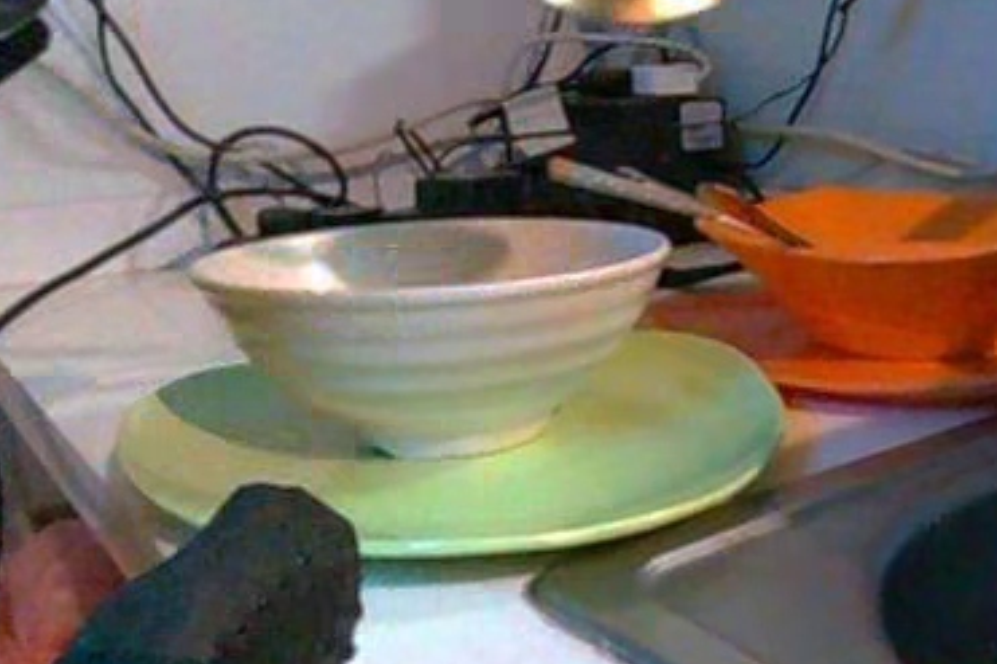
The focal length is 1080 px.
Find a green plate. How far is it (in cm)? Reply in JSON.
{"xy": [670, 428], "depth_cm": 36.1}
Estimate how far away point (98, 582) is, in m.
0.472
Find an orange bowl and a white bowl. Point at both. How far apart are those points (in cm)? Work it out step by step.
Orange bowl: pixel (968, 280), depth ≈ 41.5 cm
White bowl: pixel (444, 334), depth ≈ 30.3 cm
Gap across the image ≈ 18.1 cm
Depth gap = 41.5 − 30.3 = 11.2 cm
Straight-line distance = √(gap across the image² + depth gap²) = √(18.1² + 11.2²) = 21.3 cm
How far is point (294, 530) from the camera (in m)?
0.087
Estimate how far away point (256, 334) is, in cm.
31.5
